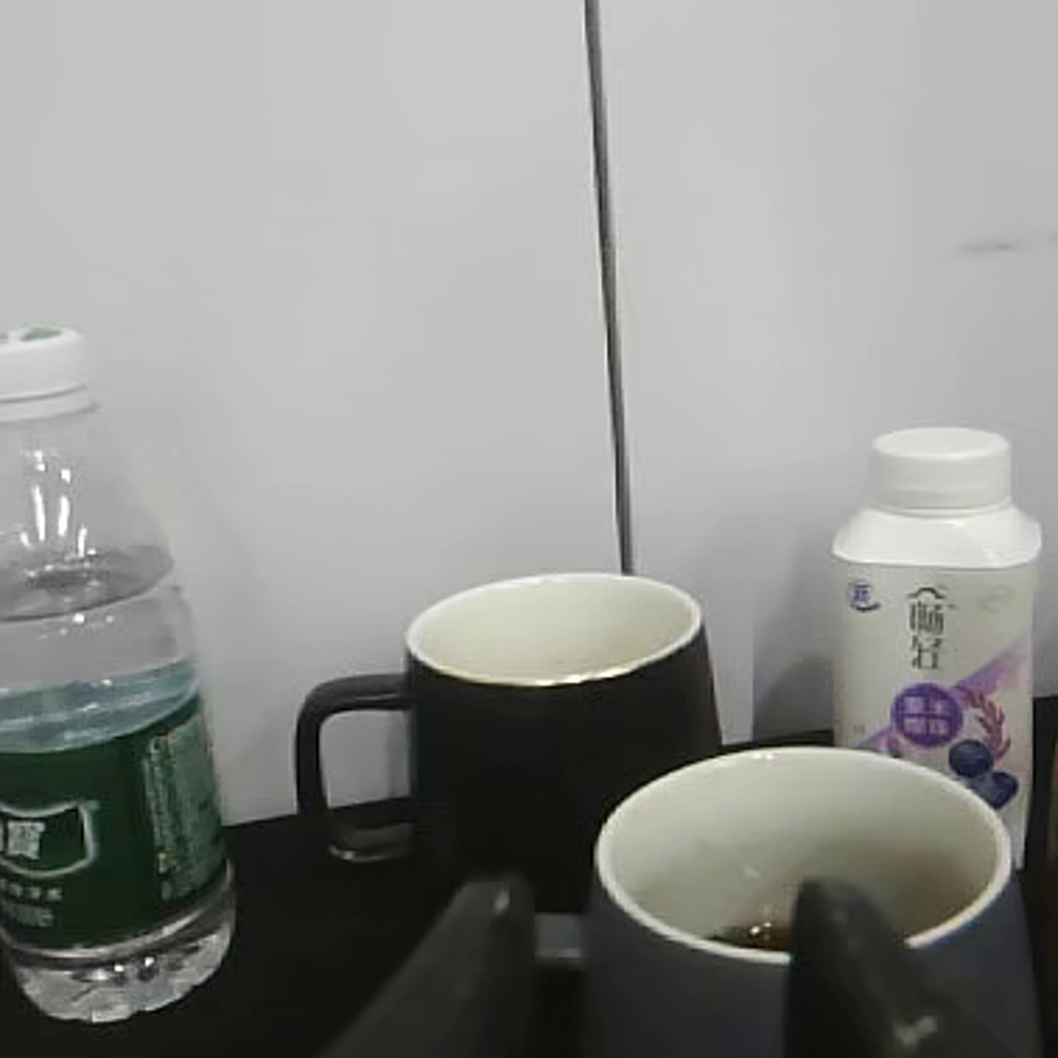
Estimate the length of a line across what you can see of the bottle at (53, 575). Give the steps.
Real span ≈ 17.4 cm
Edge pixels: (13, 331), (126, 1013)
Apparent span = sqrt((126 - 13)^2 + (1013 - 331)^2) = 691 px
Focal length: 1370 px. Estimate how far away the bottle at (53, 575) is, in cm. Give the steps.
Depth = focal length * real span / apparent span = 1370 * 17.4 / 691 = 34.5 cm
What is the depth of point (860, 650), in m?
0.401
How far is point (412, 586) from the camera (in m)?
0.454
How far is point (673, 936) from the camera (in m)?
0.237
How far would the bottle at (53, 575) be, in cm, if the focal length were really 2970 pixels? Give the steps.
Depth = focal length * real span / apparent span = 2970 * 17.4 / 691 = 74.8 cm
